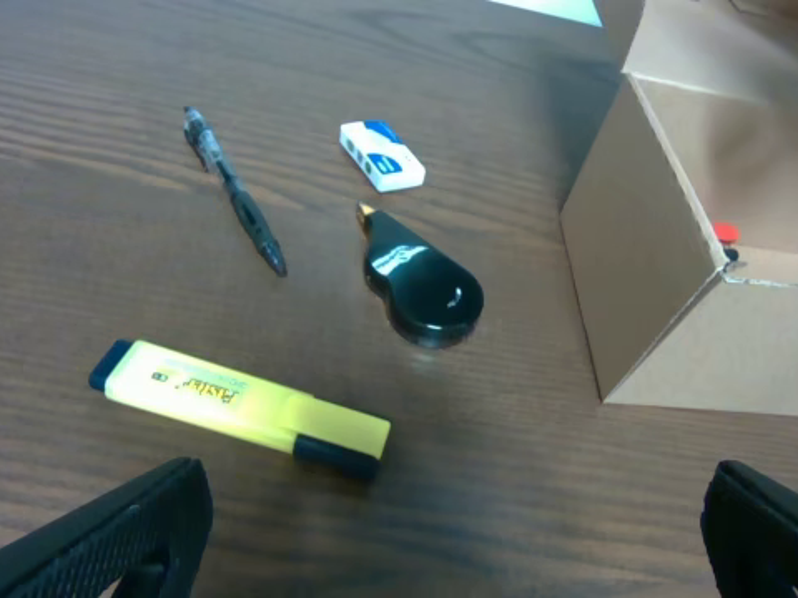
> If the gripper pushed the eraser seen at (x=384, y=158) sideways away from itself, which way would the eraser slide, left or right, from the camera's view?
left
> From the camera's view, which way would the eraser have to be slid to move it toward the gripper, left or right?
right
